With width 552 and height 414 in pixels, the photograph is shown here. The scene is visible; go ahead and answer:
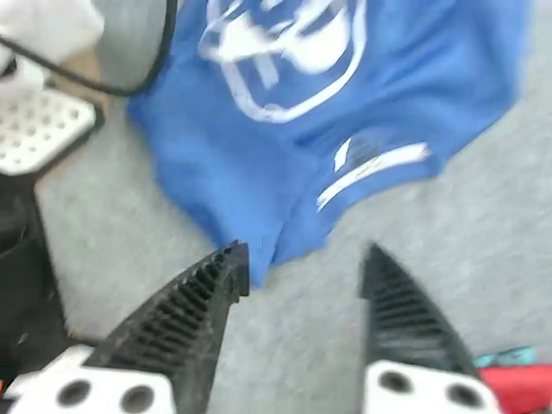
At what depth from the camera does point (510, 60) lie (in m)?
0.292

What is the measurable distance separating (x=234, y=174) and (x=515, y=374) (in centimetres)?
26.1

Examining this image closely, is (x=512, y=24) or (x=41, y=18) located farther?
(x=512, y=24)

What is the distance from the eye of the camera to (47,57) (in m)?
0.230

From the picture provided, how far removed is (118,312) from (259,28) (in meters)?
0.213

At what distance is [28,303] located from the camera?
249 millimetres

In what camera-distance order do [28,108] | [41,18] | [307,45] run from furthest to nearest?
[307,45] > [28,108] > [41,18]

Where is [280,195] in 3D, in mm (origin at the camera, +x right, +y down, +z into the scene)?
(6, -5, 276)

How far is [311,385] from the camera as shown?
0.987 feet

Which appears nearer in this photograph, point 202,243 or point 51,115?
point 51,115

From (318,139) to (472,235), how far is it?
0.146m

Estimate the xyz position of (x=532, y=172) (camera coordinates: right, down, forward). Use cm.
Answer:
(20.6, -2.3, 31.0)

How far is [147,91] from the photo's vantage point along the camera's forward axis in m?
0.251

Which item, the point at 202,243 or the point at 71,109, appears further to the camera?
the point at 202,243

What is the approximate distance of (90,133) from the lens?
0.247 m

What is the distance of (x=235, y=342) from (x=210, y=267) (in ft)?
0.610

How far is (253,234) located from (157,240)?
65 millimetres

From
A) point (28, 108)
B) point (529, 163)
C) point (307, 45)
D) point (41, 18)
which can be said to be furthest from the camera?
point (529, 163)

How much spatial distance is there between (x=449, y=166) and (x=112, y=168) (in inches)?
9.48

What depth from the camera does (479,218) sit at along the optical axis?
1.007 feet

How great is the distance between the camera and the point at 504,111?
298 mm

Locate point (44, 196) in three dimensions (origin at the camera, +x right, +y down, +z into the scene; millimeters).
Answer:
(-144, -4, 249)

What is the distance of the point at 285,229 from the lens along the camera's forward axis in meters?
0.280
